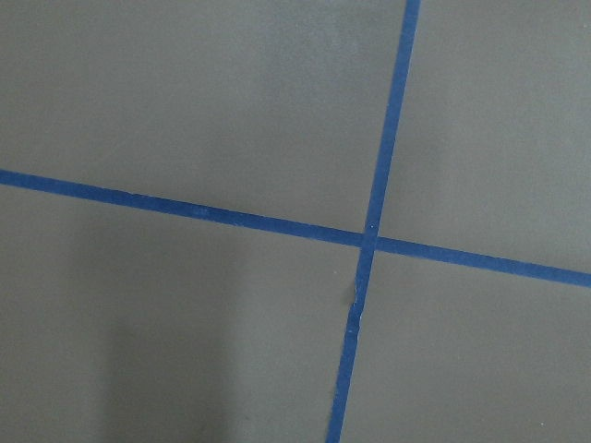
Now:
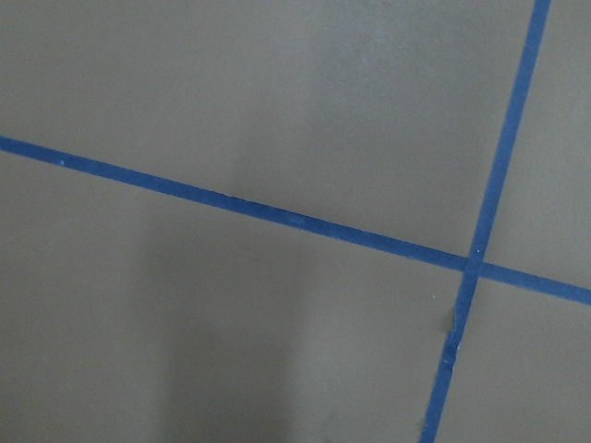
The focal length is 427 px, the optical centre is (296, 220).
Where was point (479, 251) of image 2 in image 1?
[373, 226]
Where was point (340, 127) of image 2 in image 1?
[236, 120]
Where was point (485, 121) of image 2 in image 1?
[370, 106]
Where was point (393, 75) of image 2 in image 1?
[283, 67]
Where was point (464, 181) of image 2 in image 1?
[355, 163]
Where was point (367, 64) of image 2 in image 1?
[257, 58]
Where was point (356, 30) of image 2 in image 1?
[245, 26]
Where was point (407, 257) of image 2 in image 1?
[308, 237]
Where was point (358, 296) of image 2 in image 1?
[266, 278]
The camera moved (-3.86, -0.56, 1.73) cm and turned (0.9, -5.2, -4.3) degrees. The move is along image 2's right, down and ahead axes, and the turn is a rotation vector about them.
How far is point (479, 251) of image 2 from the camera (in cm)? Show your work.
In image 1: (373, 226)
Lens distortion: small
Without the rotation = (373, 226) rotated by (-0.9, 5.2, 4.3) degrees = (413, 240)
Disparity in x = 413 - 479 = -66 px
Pixels from centre = 413 - 296 = 117 px
Depth = (focal length * move right - pixels from centre * move ahead) / disparity = (427 * (-3.86) - 117 * 1.73) / (-66) = (-1648.22 - 202.41) / (-66) = -1850.63 / (-66) = 28.0 cm
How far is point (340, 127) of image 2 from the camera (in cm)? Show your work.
In image 1: (236, 120)
Lens distortion: small
Without the rotation = (236, 120) rotated by (-0.9, 5.2, 4.3) degrees = (283, 125)
Disparity in x = 283 - 340 = -57 px
Pixels from centre = 283 - 296 = -13 px
Depth = (focal length * move right - pixels from centre * move ahead) / disparity = (427 * (-3.86) - (-13) * 1.73) / (-57) = (-1648.22 - (-22.49)) / (-57) = -1625.73 / (-57) = 28.5 cm
